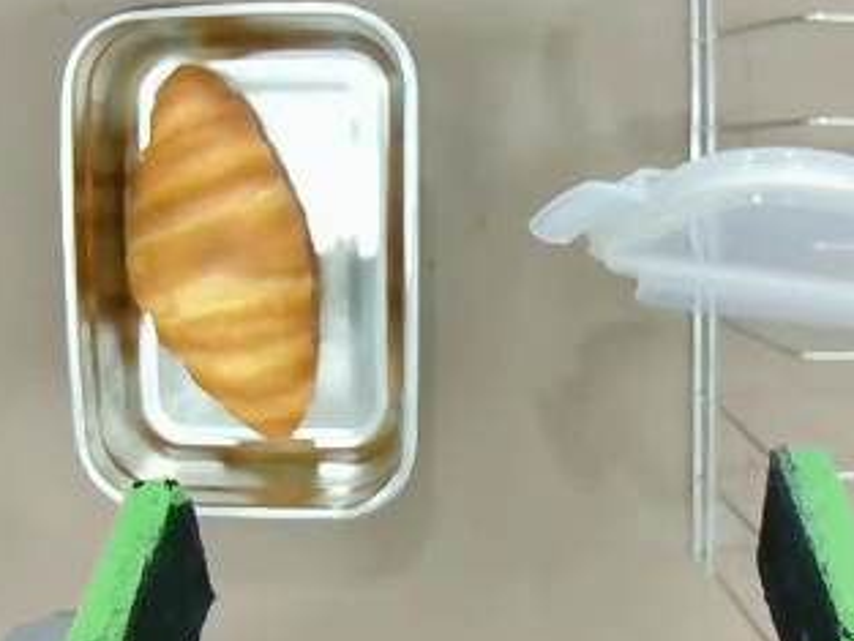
Q1. I need the width of the golden croissant. Roughly is fine. Answer in a sentence.
A1. The golden croissant is approximately 7 centimetres in width.

Q2. camera to the golden croissant distance pls
Roughly is fine. Answer in a sentence.
A2. The picture puts the golden croissant at a depth of 35 centimetres.

Q3. Length of the golden croissant? Roughly is fine. Answer in a sentence.
A3. The estimated length of the golden croissant is 12 centimetres.

